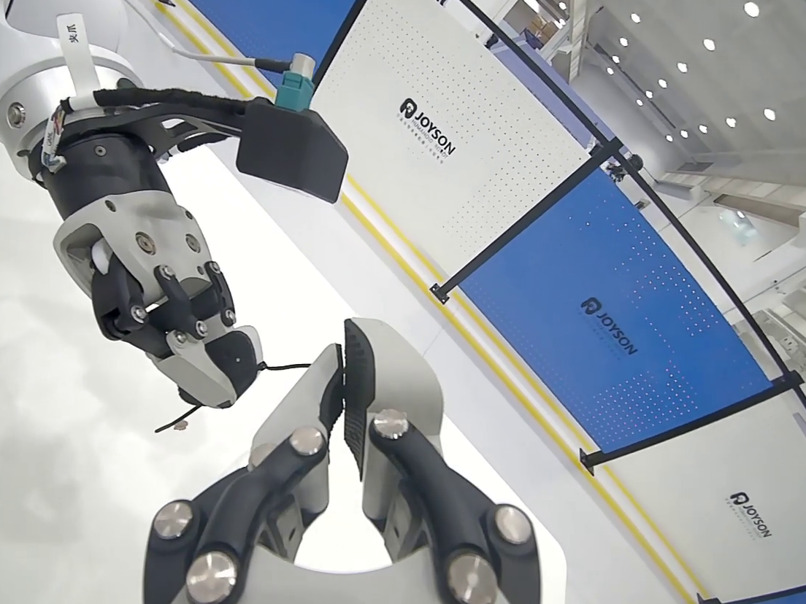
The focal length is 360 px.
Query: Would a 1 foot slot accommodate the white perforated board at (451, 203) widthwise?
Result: No.
